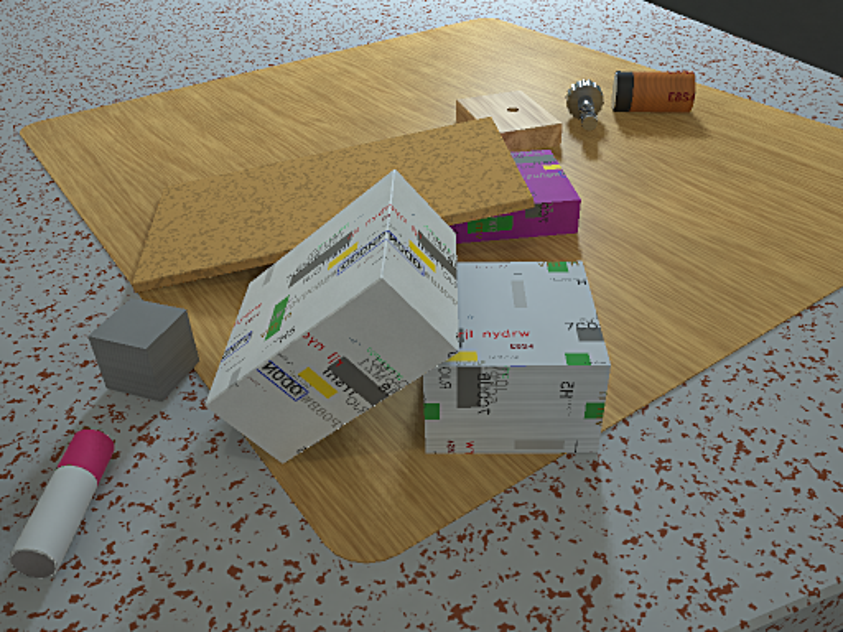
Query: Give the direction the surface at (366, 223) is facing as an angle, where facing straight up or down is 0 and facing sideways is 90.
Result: approx. 39 deg
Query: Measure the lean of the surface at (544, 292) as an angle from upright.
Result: approx. 90 deg
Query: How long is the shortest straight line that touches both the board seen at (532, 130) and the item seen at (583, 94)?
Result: approx. 1.4 cm
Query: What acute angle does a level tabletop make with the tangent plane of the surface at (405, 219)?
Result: approx. 51 deg
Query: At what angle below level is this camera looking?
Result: approx. 36 deg
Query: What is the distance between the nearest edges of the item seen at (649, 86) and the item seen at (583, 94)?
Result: approx. 0.8 cm
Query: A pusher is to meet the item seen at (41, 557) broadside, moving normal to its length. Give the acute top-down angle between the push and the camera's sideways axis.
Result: approx. 2 deg
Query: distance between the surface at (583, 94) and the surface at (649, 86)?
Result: approx. 4.3 cm
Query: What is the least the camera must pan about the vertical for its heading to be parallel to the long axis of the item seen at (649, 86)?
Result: approx. 82 deg
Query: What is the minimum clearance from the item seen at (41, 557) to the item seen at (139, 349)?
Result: approx. 2.9 cm
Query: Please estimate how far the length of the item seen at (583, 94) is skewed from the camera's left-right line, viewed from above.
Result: approx. 85 deg
